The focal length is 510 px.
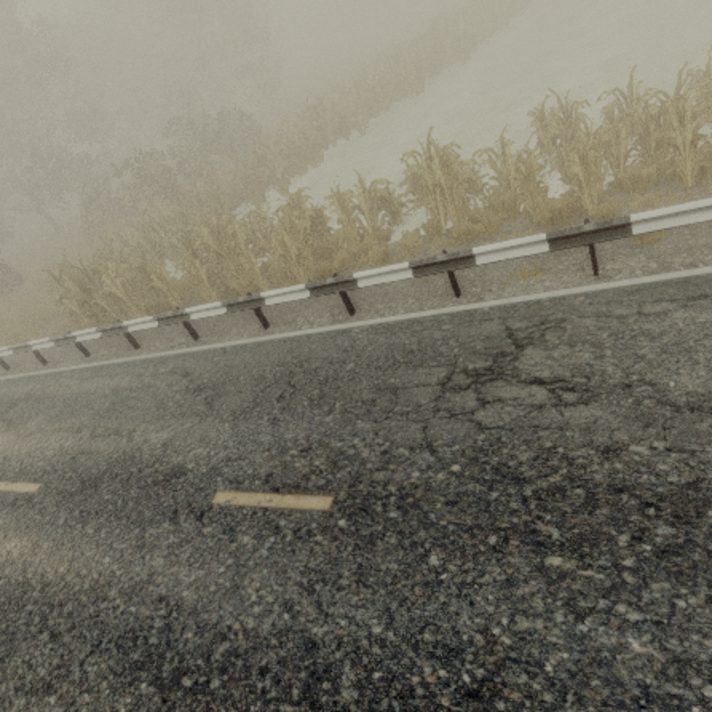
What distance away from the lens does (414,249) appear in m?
10.2

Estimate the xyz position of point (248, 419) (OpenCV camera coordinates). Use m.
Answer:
(-1.66, 0.94, 7.74)

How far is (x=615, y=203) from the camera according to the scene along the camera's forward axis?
8.72 metres

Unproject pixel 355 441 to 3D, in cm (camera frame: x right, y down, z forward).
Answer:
(-3, 105, 646)

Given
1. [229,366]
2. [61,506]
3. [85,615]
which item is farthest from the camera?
[229,366]

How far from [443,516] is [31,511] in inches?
269

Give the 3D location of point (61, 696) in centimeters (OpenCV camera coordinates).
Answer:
(-306, 351, 534)

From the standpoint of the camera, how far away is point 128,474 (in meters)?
7.82

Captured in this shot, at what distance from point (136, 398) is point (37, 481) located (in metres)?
2.14

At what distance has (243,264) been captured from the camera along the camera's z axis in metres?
11.3

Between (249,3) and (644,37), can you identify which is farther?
(249,3)

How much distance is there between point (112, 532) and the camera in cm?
693

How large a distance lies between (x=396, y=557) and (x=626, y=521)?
2016mm

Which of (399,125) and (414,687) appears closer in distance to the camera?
(414,687)

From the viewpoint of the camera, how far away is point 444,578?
15.4 feet

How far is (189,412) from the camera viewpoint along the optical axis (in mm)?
8570

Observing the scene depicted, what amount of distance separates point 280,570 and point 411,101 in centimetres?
2283

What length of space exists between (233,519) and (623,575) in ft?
13.5

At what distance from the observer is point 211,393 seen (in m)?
8.80

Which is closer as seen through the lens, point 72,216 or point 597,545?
point 597,545

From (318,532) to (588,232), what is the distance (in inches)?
203

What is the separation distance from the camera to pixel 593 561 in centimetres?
434

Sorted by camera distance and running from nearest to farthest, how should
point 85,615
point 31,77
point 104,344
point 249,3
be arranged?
point 85,615 < point 104,344 < point 31,77 < point 249,3
